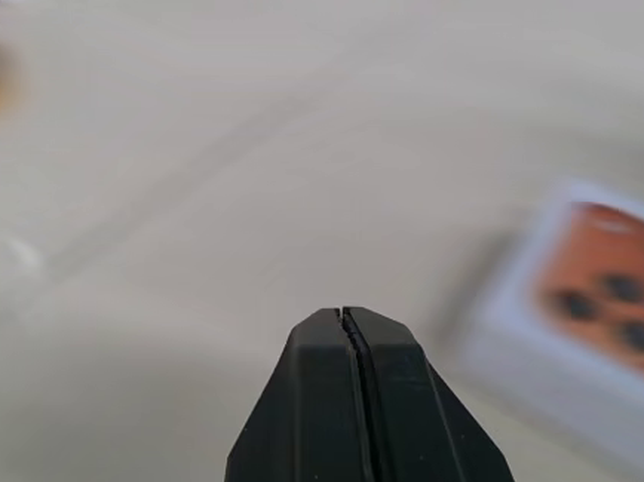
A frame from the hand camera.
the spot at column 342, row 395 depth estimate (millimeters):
68
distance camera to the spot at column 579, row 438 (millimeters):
169
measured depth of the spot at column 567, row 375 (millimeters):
165
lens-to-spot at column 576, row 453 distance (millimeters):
165
